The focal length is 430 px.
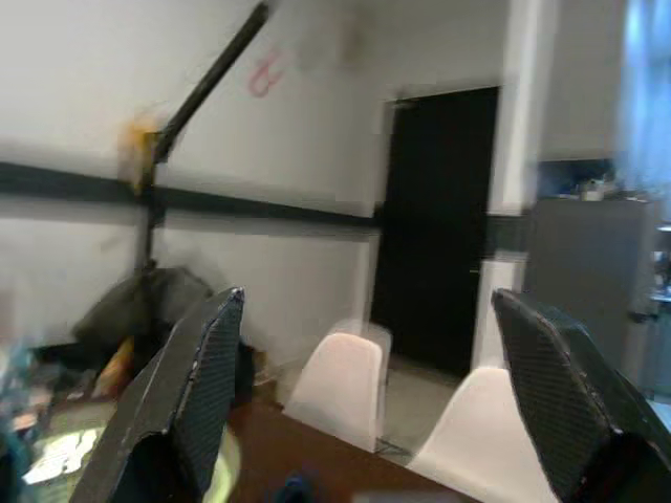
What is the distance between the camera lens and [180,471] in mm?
74

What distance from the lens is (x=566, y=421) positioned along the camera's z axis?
7.9cm

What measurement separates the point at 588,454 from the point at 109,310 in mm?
947

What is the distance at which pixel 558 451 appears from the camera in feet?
0.268

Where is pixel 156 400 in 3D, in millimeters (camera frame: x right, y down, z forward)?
(-31, 26, 73)

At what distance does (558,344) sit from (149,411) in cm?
7.6

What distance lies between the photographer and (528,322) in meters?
0.094

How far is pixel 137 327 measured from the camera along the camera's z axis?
85.9cm

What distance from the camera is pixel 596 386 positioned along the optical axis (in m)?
0.076

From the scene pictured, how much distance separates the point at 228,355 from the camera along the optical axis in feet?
0.306

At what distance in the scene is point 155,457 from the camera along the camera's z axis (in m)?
0.070

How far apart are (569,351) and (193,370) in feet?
0.232

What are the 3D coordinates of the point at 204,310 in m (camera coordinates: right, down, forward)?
(-0.029, 0.014, 0.095)

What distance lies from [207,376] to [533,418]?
2.69 inches

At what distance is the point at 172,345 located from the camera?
88 millimetres

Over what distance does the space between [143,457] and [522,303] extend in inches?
3.40

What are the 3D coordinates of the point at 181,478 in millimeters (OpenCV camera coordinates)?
(-27, 41, 75)
